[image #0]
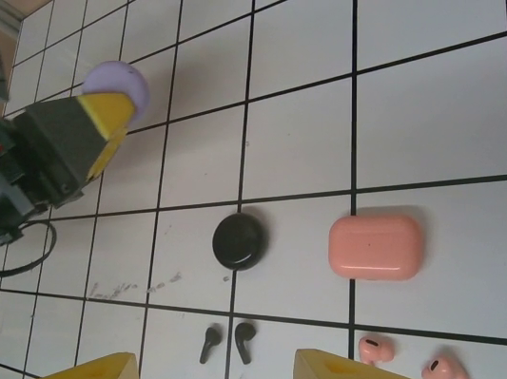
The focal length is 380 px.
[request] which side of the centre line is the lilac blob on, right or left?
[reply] left
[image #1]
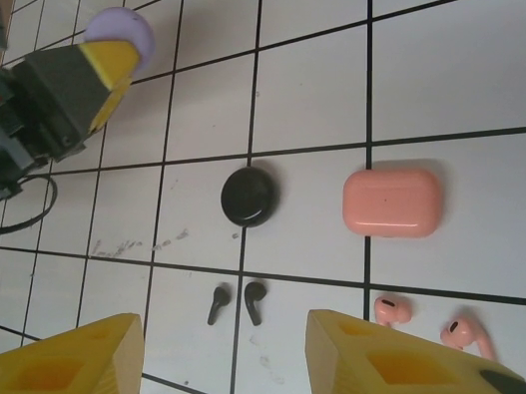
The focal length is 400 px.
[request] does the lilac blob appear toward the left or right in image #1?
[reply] left
